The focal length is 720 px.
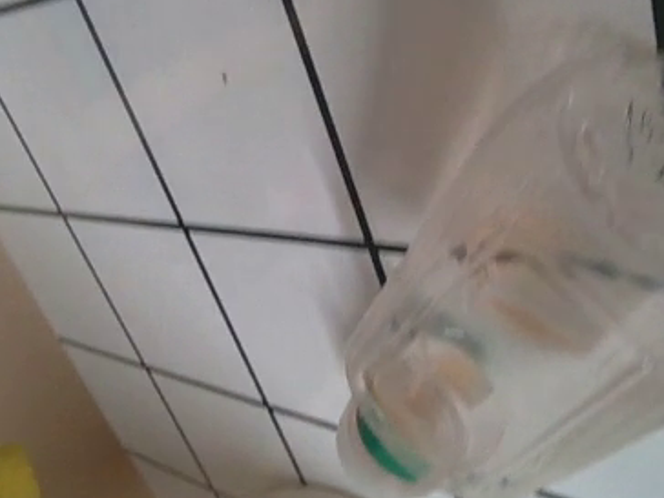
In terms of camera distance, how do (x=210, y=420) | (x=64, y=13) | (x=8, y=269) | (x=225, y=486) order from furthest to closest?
(x=8, y=269) > (x=225, y=486) > (x=210, y=420) > (x=64, y=13)

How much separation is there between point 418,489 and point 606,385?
53mm

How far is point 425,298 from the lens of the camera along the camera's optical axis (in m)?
0.164

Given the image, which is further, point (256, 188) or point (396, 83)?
point (256, 188)

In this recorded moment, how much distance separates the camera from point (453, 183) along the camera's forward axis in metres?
0.194

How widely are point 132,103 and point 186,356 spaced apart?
14.6 cm

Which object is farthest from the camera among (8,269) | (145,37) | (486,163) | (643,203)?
(8,269)

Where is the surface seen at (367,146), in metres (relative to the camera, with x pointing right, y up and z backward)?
(0.011, 0.030, -0.211)

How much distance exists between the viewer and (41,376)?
0.516 meters

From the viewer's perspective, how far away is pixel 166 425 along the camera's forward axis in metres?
0.444

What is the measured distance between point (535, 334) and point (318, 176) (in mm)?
106

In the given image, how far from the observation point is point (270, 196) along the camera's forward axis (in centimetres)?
25.3

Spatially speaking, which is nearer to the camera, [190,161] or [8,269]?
[190,161]

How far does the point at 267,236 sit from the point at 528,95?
12.7cm

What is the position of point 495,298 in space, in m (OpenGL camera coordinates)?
(0.034, -0.010, -0.149)

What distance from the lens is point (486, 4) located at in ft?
0.530

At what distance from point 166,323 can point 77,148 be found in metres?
0.097

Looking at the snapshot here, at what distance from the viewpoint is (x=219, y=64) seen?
232 millimetres

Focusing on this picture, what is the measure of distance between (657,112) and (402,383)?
81 mm

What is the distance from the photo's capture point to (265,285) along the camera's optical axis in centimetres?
28.8

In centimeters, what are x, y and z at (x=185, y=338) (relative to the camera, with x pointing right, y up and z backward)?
(-7.2, -4.3, -36.1)

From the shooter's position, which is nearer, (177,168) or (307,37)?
(307,37)

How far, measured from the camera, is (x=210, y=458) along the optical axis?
0.430 m
